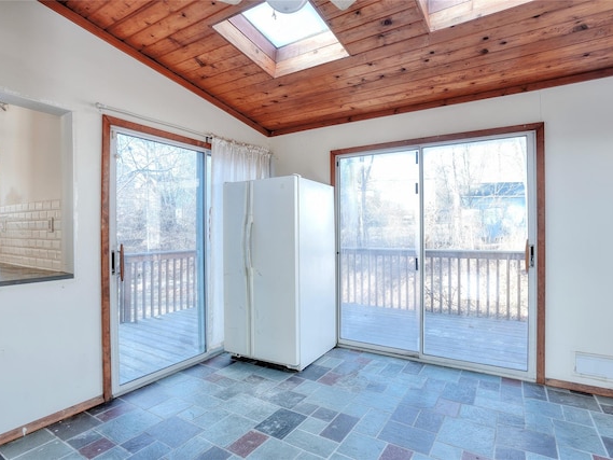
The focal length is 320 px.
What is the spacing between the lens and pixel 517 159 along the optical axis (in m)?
2.58

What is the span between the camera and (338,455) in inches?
67.7

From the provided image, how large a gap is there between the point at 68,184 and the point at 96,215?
26 centimetres

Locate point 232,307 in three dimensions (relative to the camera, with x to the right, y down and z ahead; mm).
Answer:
(-682, 716, 2995)

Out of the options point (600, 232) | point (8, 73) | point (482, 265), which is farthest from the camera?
point (482, 265)

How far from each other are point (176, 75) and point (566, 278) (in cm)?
348

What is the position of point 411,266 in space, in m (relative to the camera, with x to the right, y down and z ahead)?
(0.99, 0.35, 3.02)

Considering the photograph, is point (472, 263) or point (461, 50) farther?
point (472, 263)

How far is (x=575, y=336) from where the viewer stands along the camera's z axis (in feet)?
7.65

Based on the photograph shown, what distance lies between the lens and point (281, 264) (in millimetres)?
2737

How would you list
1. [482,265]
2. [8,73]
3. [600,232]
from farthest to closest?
[482,265], [600,232], [8,73]

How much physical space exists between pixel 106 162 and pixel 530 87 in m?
3.18

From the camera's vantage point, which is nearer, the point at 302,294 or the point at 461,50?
the point at 461,50

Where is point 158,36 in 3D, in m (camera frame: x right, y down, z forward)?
(-1.04, -1.36, 2.30)

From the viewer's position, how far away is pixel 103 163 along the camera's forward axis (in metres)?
2.30

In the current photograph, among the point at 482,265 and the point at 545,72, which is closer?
the point at 545,72

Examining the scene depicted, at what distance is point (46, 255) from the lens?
7.98 ft

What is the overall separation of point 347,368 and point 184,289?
1.62 metres

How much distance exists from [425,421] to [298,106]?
277 cm

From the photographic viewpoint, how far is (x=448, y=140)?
2760 mm

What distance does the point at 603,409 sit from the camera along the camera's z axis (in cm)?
206

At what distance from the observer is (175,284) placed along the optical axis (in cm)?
290

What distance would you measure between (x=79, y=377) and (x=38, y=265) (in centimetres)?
95
